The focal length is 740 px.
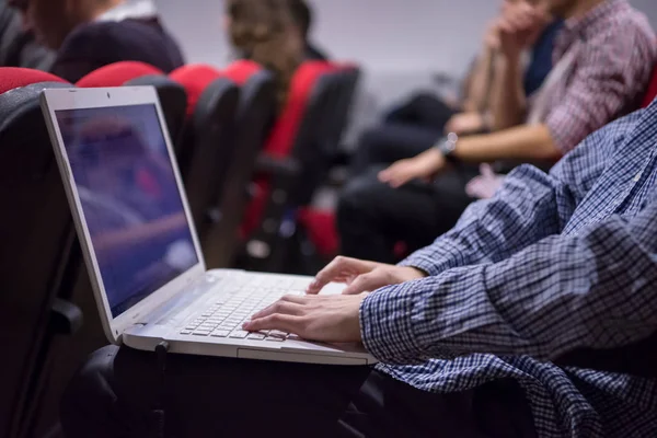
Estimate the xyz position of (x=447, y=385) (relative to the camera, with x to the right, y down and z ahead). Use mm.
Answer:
(135, 190, 838)

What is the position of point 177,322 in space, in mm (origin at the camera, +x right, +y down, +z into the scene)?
(-188, 129, 923)

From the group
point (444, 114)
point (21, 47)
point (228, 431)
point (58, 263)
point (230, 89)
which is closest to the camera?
point (228, 431)

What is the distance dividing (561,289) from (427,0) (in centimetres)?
379

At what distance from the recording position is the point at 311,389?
0.85 meters

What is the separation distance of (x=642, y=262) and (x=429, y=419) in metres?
0.30

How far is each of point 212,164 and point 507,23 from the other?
893 mm

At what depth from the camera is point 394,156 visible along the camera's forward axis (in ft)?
8.52

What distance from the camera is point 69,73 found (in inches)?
54.1

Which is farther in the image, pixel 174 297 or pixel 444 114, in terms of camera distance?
pixel 444 114

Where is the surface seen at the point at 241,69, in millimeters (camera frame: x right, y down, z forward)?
(-240, -412, 2037)

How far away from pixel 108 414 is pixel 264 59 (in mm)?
2140

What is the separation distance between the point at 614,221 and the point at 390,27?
12.6 ft

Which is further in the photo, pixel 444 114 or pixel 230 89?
pixel 444 114

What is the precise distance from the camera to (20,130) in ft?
2.74

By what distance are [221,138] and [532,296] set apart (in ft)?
3.54

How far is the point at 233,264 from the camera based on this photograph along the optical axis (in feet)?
8.52

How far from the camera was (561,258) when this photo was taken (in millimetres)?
745

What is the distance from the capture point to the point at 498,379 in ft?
2.88

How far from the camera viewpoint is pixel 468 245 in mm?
1070

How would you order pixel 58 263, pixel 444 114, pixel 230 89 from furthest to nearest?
pixel 444 114, pixel 230 89, pixel 58 263

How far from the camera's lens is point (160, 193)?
1114mm

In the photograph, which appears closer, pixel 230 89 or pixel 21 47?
pixel 230 89
